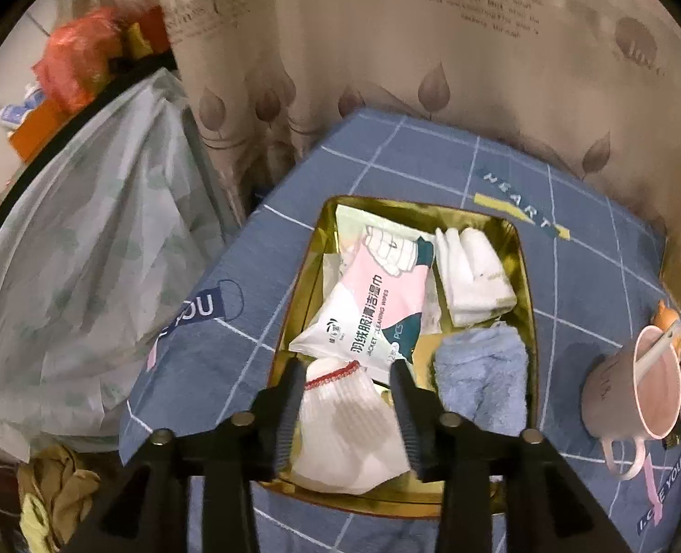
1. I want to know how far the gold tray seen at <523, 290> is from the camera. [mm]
189 millimetres.
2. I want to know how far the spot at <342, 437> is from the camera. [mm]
151 millimetres.
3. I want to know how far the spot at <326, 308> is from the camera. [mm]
193 millimetres.
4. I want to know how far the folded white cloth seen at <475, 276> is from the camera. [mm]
220 millimetres.
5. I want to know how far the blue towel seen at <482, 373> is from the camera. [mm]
167 millimetres.
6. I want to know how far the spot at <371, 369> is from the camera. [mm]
190 millimetres.
